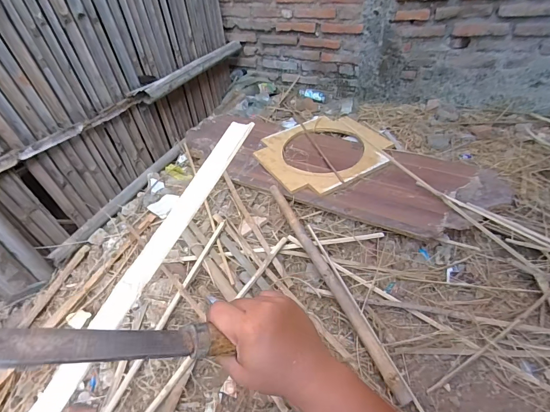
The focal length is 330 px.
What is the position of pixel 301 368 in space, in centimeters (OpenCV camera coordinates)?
(2.5, 15.2, 30.9)

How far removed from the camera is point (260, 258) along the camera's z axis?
1.032m

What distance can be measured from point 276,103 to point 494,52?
97.4 centimetres

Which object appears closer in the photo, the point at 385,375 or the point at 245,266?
the point at 385,375

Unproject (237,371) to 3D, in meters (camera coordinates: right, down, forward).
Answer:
(-0.037, 0.162, 0.323)

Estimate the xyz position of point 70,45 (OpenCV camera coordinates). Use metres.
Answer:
(-0.628, -0.496, 1.016)

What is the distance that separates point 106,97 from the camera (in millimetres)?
1160

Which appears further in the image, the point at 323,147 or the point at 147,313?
the point at 323,147

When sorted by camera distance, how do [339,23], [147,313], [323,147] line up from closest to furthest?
[147,313], [323,147], [339,23]

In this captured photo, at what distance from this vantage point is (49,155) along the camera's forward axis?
1.026 m

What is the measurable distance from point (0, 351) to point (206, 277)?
2.678ft

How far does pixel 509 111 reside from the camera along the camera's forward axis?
1.460m

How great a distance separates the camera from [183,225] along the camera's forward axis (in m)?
0.351

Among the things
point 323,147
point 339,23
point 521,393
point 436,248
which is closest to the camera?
point 521,393

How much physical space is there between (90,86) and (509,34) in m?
1.598

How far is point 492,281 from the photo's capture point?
0.959 metres

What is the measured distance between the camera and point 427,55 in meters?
1.478

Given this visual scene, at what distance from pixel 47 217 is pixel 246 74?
1.258 m

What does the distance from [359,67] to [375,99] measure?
6.77 inches

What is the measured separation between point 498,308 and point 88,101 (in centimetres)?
138.8

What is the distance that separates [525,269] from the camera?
36.90 inches

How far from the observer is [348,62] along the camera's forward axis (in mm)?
1607

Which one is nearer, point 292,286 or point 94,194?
point 292,286
